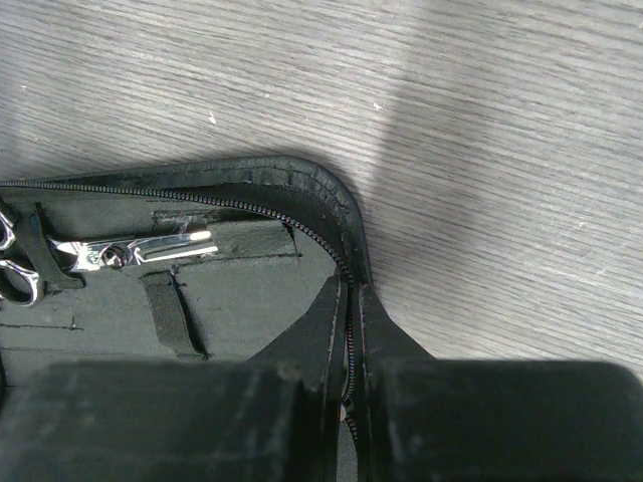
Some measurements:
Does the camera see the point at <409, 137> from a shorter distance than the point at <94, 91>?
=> Yes.
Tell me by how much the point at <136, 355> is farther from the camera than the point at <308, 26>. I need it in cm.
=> 8.3 centimeters.
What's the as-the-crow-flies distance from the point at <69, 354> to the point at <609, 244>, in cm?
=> 24.2 centimeters.
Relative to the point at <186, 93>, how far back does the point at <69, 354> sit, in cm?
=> 7.9 centimeters.
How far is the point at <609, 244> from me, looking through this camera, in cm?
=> 12.2 centimeters.
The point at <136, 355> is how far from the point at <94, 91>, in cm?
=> 11.7 centimeters.
